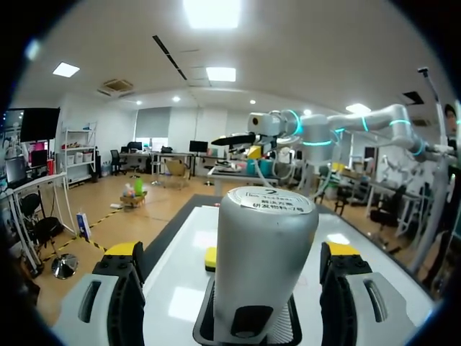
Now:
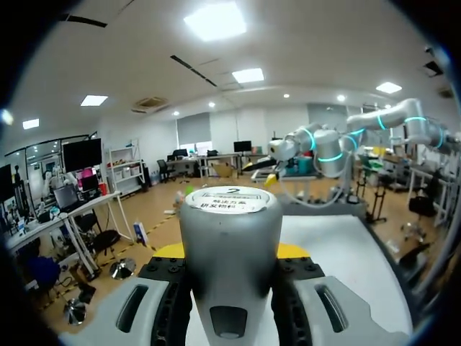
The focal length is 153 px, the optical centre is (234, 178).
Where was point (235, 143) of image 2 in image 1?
[191, 142]
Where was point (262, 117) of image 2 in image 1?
[223, 120]
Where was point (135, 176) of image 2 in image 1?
[87, 163]
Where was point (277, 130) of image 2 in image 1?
hidden
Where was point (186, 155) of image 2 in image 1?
[140, 148]
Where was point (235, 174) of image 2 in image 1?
[188, 174]
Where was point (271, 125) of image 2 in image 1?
[230, 129]
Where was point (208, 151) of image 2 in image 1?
[163, 147]
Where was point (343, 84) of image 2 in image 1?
[312, 99]
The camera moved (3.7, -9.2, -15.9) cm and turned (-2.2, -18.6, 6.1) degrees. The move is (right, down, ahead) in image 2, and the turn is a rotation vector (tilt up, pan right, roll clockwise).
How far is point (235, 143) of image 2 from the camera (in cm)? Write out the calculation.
Same point in image 1: (191, 142)
Lens distortion: small
Without the rotation = (191, 142) rotated by (2.2, 18.6, -6.1) degrees = (238, 139)
Shift in y = 139 - 143 = -4 px, too small to triangulate
Estimated depth ≈ 485.1 cm
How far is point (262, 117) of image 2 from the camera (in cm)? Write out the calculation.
Same point in image 1: (223, 120)
Lens distortion: too large to triangulate
Estimated depth ≈ 486.1 cm
